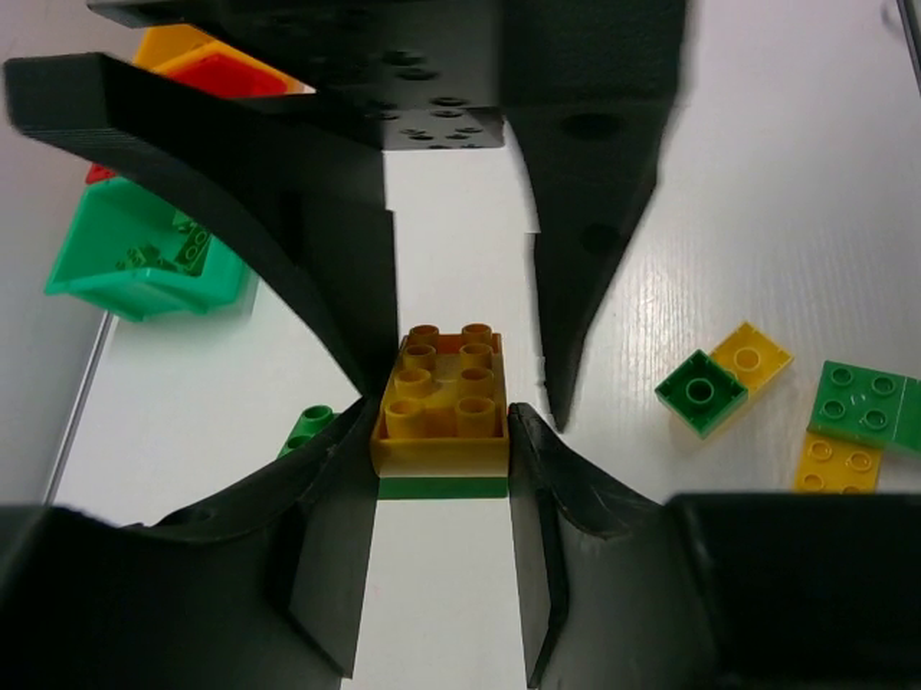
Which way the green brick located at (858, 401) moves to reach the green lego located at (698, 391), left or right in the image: left.
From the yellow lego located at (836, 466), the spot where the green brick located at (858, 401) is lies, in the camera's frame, 0.4 cm to the right, 3.1 cm up and 0.9 cm back.
